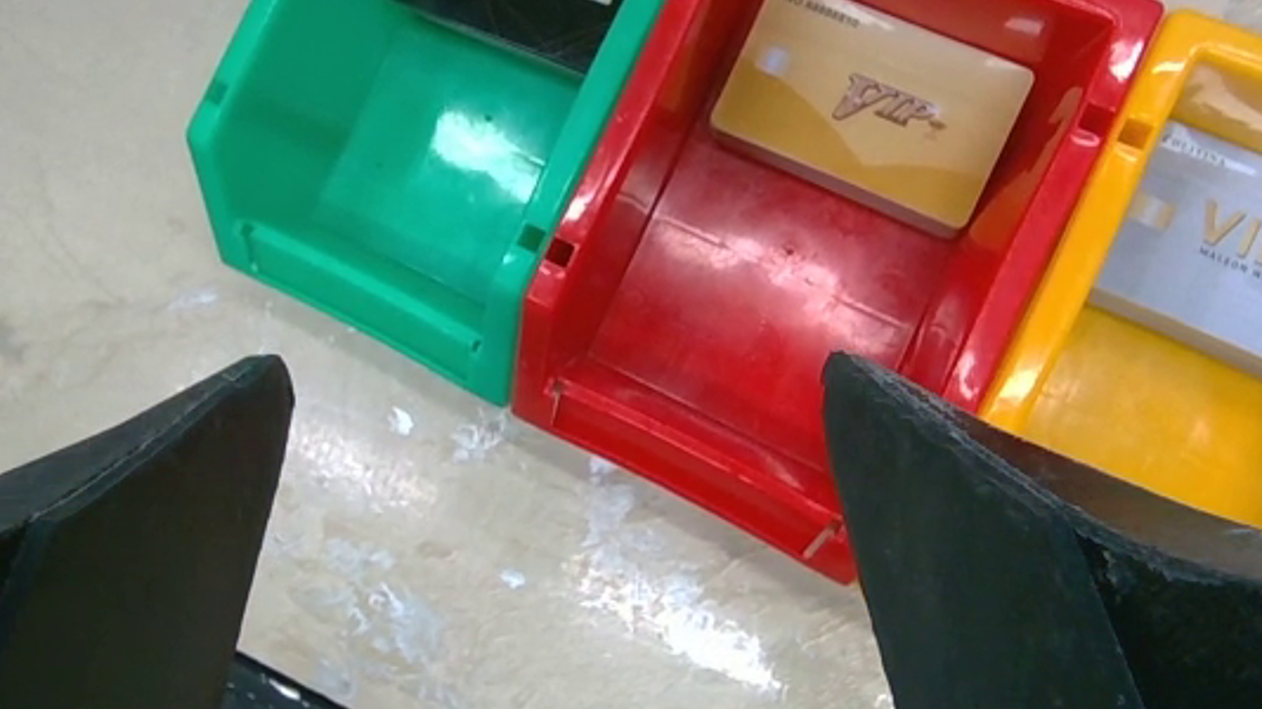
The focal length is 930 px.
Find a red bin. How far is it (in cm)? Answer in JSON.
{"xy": [695, 291], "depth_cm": 32.8}
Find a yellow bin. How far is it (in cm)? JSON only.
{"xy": [1111, 393], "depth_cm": 29.8}
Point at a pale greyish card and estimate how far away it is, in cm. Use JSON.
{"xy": [1199, 268], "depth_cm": 27.0}
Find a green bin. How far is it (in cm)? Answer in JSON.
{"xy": [391, 161], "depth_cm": 35.8}
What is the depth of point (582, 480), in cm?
33.4
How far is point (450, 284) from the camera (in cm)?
34.8
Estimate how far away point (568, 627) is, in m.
0.33
